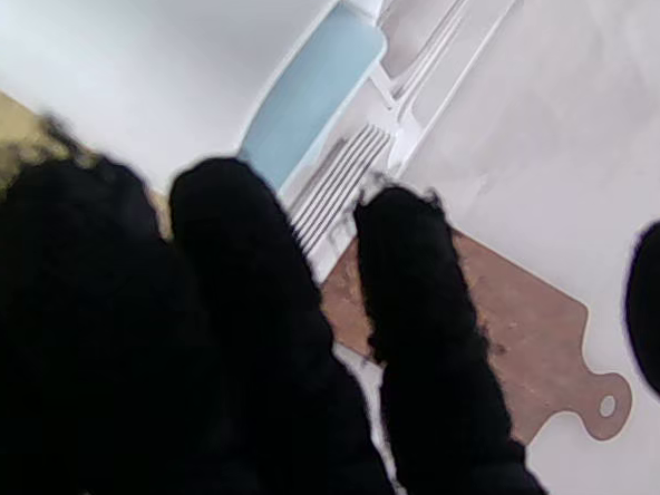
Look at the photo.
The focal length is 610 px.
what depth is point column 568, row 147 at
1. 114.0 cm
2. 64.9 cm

2

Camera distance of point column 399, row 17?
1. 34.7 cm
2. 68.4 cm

2

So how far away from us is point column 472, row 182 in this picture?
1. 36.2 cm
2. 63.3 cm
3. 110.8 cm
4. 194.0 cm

2

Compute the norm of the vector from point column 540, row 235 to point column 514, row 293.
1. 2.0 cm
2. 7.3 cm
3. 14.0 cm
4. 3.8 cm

2

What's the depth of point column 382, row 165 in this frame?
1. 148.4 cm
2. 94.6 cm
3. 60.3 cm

3

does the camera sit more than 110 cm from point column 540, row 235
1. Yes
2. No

2

